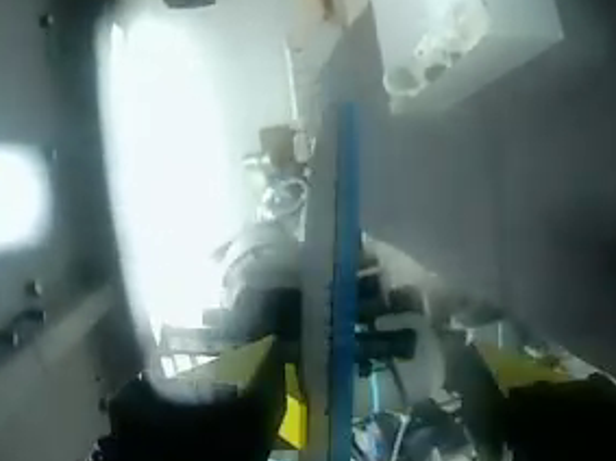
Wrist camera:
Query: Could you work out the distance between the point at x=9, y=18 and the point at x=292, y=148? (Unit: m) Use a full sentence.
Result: The real-world distance between the point at x=9, y=18 and the point at x=292, y=148 is approximately 2.99 metres.
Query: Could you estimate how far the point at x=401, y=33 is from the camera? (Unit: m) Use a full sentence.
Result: From the viewpoint of this photo, the point at x=401, y=33 is 0.66 metres away.
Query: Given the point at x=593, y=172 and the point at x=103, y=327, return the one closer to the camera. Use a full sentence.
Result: From the camera's viewpoint, the closer of the point at x=593, y=172 and the point at x=103, y=327 is the point at x=593, y=172.
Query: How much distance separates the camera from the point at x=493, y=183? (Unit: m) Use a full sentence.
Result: The point at x=493, y=183 sits 0.66 metres from the camera.
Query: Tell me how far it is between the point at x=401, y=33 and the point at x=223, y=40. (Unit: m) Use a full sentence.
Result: The estimated distance from the point at x=223, y=40 to the point at x=401, y=33 is 4.36 metres.
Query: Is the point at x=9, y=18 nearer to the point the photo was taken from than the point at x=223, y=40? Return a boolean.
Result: True
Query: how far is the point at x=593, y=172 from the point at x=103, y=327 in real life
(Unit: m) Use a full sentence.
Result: The direct distance between the point at x=103, y=327 and the point at x=593, y=172 works out to 5.24 metres.
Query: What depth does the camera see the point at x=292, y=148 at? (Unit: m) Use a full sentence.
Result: The image puts the point at x=292, y=148 at a depth of 4.39 metres.
